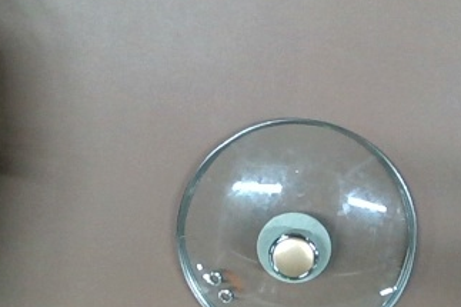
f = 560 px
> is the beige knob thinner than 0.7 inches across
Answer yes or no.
No
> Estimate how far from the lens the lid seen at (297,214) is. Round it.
Depth: 21 inches.
